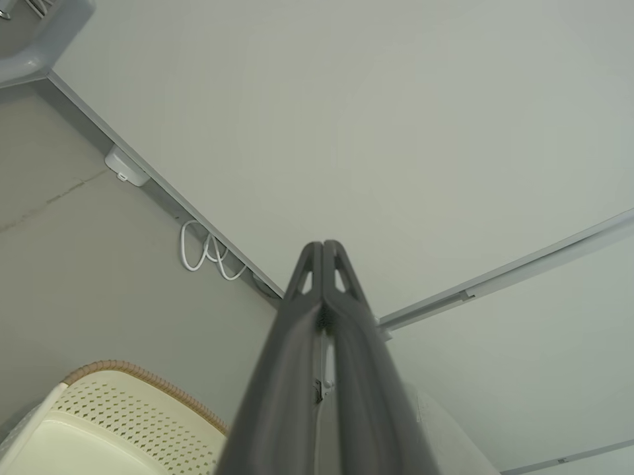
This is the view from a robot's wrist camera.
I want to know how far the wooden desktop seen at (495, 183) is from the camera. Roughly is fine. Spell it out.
not visible

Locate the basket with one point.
(127, 422)

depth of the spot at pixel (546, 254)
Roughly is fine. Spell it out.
seven hundred seventy-five millimetres

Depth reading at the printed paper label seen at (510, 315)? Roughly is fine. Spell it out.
not in view

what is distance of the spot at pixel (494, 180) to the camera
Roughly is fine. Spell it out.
six hundred seventy-four millimetres

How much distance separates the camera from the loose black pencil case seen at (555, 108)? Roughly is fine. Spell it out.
no loose black pencil case in this image

